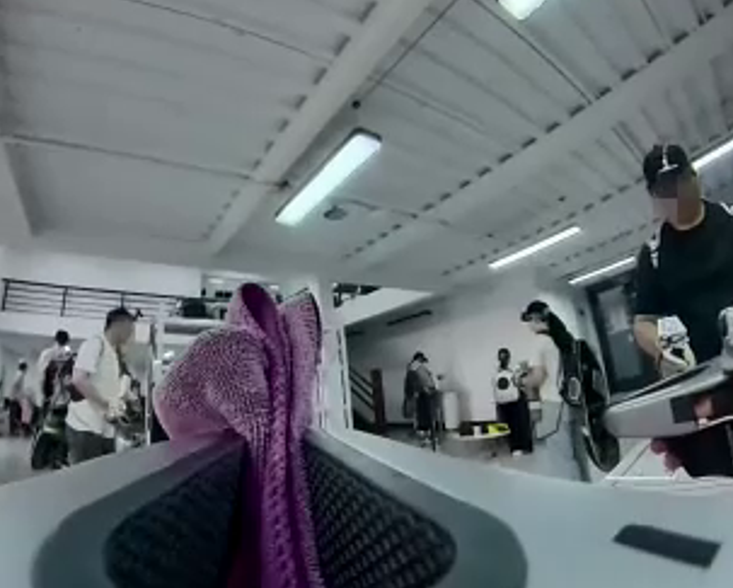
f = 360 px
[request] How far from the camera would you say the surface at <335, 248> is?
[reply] The depth is 460.2cm.
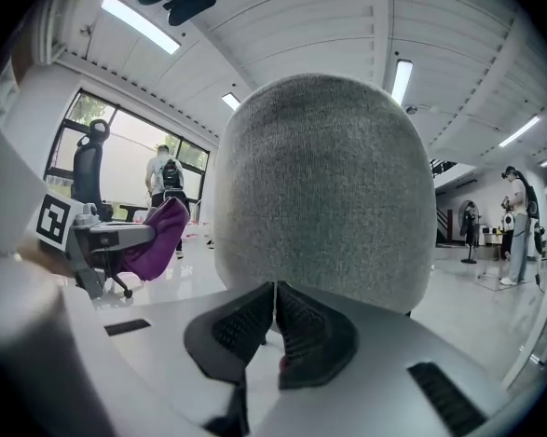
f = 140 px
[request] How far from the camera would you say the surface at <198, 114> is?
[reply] The depth is 251.6cm.
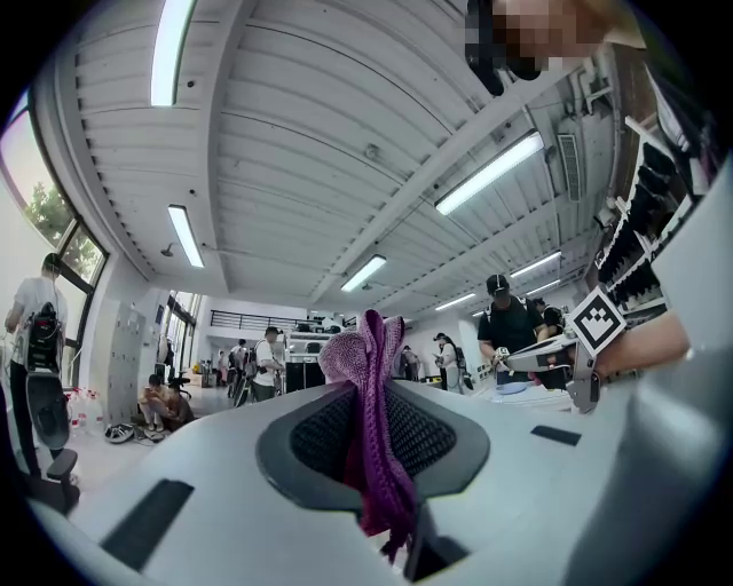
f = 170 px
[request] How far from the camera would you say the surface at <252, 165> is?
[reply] The depth is 125.7cm.
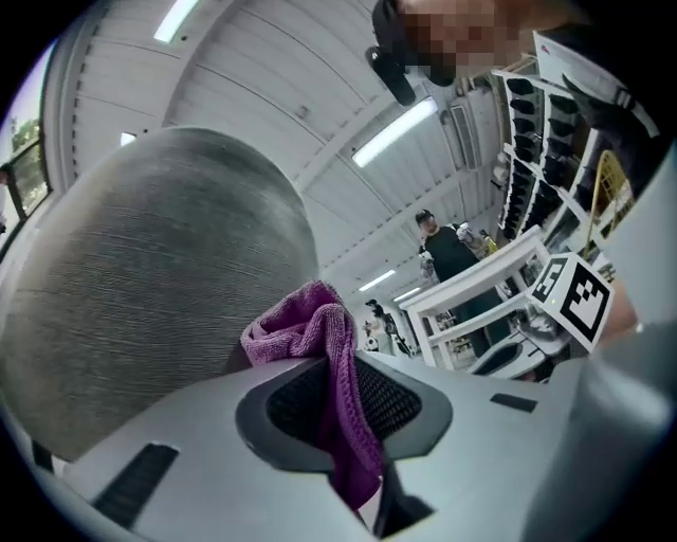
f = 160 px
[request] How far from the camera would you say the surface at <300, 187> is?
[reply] The depth is 229.1cm.
